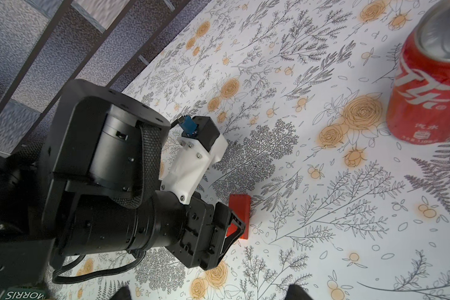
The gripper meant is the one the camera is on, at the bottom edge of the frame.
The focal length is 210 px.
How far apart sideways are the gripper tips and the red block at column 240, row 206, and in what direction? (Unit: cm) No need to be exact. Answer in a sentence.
That's 5cm to the right.
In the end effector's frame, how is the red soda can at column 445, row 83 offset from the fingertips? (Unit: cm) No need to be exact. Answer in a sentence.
It's 17cm to the right, 8cm up and 10cm forward in the gripper's frame.
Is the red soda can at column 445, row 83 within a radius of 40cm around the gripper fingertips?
yes
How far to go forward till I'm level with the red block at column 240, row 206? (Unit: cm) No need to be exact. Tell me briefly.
Approximately 19cm.
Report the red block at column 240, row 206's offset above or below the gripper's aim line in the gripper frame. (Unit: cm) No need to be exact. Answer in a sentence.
The up/down move of the end effector in its own frame that lines it up with the red block at column 240, row 206 is 8cm down.
